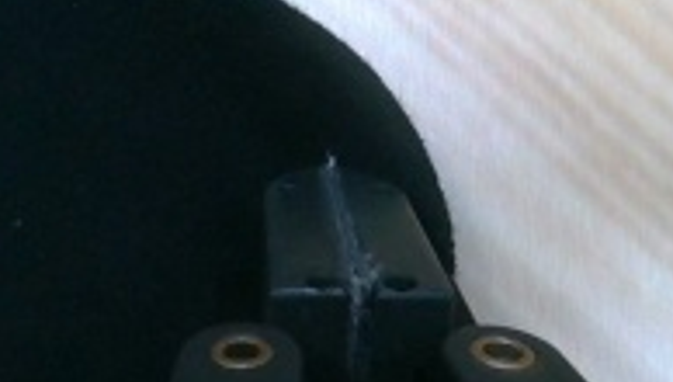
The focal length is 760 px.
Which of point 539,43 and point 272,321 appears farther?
point 539,43

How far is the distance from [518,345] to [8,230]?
0.06 meters

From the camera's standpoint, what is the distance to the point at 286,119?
0.338ft

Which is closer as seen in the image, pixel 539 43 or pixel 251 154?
pixel 251 154

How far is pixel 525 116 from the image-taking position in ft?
0.41

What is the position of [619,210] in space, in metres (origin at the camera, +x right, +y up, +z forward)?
(0.043, -0.003, 0.122)

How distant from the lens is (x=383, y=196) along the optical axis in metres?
0.10

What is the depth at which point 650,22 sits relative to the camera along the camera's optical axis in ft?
0.44

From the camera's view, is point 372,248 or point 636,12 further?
point 636,12

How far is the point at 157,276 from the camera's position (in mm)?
95

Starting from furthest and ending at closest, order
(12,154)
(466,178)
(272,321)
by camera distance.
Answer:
1. (466,178)
2. (12,154)
3. (272,321)

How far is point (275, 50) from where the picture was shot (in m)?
0.11

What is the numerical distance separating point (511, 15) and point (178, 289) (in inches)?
2.99

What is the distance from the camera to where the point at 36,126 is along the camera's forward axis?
0.334ft

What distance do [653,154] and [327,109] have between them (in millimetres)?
57

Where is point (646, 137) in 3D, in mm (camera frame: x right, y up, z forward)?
(49, 9, 127)

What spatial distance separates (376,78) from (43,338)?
0.06 m

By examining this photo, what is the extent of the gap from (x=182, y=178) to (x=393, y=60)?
0.05m

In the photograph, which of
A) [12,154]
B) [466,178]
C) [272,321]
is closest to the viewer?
[272,321]

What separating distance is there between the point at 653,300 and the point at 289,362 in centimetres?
7.1

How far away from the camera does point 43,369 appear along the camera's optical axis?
89mm

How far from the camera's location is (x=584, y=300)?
4.59 inches

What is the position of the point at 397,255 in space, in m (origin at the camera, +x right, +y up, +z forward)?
(0.006, -0.007, 0.082)
